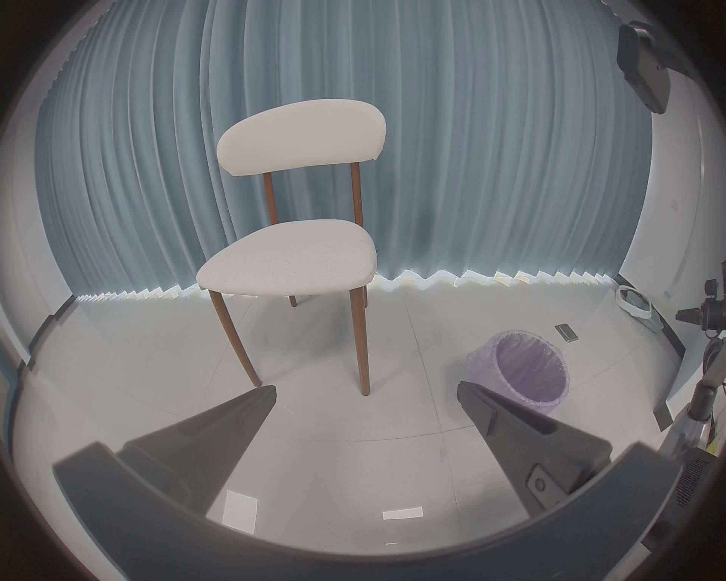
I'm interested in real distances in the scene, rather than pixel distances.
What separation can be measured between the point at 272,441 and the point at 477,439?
0.598 m

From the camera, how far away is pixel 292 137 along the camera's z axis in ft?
1.360

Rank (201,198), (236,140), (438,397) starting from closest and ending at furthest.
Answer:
1. (236,140)
2. (438,397)
3. (201,198)

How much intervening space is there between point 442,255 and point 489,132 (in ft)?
2.139

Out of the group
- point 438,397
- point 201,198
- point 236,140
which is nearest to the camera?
point 236,140

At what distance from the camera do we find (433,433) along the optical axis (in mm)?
471

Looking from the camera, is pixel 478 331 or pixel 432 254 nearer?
pixel 478 331

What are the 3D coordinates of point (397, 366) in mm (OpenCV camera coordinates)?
(122, 267, 661)

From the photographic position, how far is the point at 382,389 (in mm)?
596

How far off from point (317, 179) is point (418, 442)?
99.4 cm

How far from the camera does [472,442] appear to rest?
43.2cm

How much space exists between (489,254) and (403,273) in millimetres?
503

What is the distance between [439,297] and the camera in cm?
95.4

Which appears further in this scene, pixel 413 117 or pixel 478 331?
pixel 478 331

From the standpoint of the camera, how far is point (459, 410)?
0.519 metres

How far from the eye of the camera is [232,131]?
0.379m

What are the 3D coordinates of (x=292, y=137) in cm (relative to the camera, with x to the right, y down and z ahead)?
(-18.5, -40.2, 41.6)

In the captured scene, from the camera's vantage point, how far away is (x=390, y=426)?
1.634ft

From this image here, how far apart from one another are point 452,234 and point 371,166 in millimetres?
522

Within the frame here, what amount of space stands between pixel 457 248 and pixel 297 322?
2.899ft

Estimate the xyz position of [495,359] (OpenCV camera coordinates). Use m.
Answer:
(0.314, 0.162, 0.394)

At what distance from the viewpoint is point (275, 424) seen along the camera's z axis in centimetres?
49.1

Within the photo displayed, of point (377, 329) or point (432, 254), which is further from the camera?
point (432, 254)
